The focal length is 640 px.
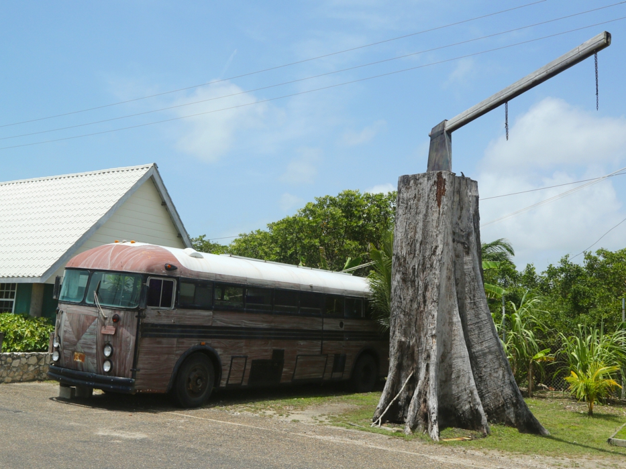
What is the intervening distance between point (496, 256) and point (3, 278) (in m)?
16.3

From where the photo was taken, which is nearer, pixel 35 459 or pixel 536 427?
pixel 35 459

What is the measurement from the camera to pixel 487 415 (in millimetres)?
10912

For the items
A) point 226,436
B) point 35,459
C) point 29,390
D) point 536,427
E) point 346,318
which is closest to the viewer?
point 35,459

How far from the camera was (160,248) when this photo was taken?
11.8 meters

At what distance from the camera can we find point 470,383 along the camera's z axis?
1040 centimetres

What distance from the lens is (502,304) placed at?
18700 millimetres

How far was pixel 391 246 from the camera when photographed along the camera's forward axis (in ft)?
51.7

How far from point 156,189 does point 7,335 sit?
292 inches

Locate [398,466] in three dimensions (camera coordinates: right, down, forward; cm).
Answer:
(102, 276, 759)

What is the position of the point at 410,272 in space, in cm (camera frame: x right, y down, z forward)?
(165, 64, 1084)

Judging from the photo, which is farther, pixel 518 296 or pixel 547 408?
pixel 518 296

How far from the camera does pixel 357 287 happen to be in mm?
16296

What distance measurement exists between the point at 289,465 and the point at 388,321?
351 inches

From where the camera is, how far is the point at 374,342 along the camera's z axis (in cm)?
1650

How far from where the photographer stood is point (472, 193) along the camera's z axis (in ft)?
37.0

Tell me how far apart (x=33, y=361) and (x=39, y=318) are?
1.80 metres

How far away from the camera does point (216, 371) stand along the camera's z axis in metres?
12.3

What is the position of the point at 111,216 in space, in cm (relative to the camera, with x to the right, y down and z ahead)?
(-572, -52, 1810)

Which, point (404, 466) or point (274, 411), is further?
point (274, 411)

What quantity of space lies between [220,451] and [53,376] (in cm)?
510

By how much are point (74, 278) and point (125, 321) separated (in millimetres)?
1651

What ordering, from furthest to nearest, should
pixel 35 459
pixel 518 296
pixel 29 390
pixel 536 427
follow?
1. pixel 518 296
2. pixel 29 390
3. pixel 536 427
4. pixel 35 459
